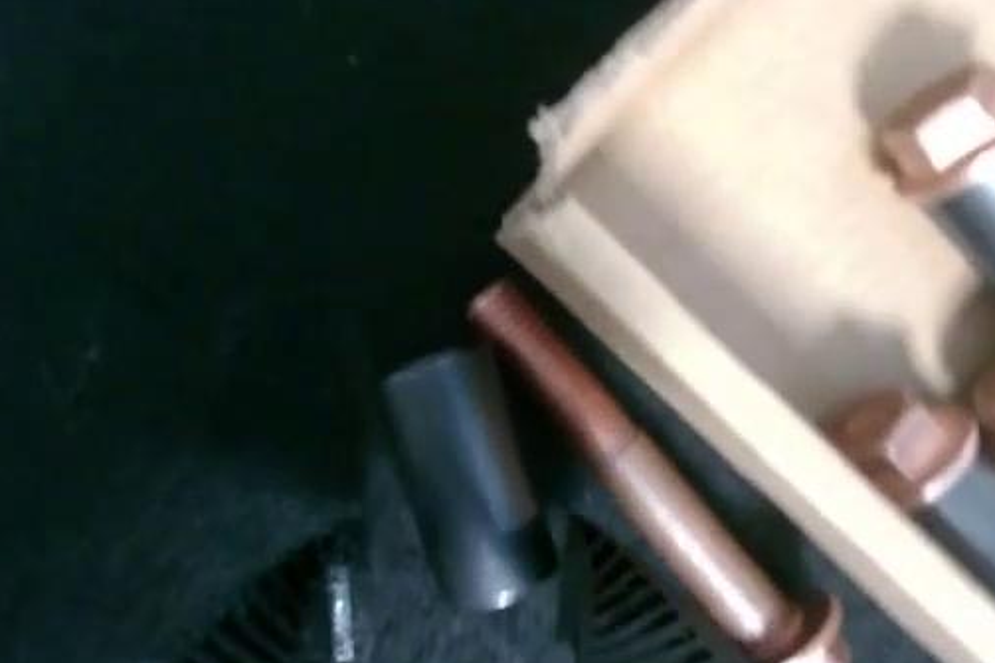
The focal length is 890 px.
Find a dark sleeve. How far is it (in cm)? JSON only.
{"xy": [465, 479], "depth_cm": 12.1}
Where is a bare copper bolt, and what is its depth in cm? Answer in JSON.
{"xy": [653, 503], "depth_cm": 13.0}
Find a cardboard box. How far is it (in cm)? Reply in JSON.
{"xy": [683, 355], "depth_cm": 10.5}
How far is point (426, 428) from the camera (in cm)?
12.1
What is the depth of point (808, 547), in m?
0.142
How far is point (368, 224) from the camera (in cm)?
13.3
